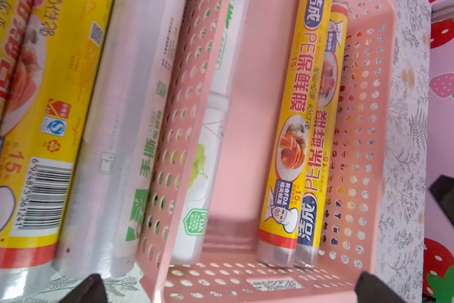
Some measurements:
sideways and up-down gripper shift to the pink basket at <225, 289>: 0.7cm left; 8.8cm down.
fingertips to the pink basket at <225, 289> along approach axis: 5.7cm.
